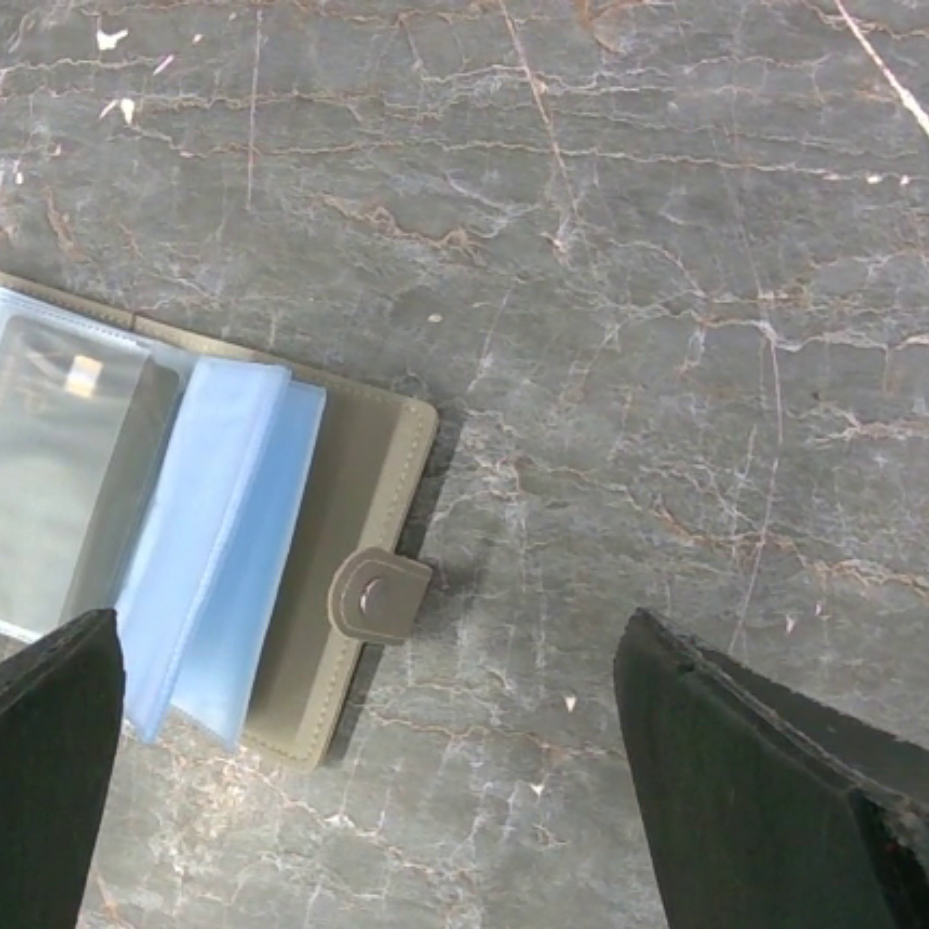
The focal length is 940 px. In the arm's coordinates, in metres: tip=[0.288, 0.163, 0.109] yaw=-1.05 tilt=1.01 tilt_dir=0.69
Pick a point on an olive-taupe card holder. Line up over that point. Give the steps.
Olive-taupe card holder: at (353, 588)
Where the gripper would land: (474, 620)
Offset right in the picture: about -0.023 m
Offset up in the picture: about 0.008 m
Picture right, in the arm's axes = (cos(yaw), sin(yaw)) = (cos(-1.05), sin(-1.05)) = (0.498, -0.867)
Picture up, in the arm's axes = (-sin(yaw), cos(yaw)) = (0.867, 0.498)
Move = offset right * picture right + offset up * picture up = -0.023 * (0.498, -0.867) + 0.008 * (0.867, 0.498) = (-0.005, 0.024) m
Target = tip + move = (0.288, 0.163) + (-0.005, 0.024) = (0.283, 0.187) m
Length of the move = sqrt((-0.005)^2 + 0.024^2) = 0.025 m
Lined up before moving (within 0.02 m)? 0.025 >= 0.02, so no
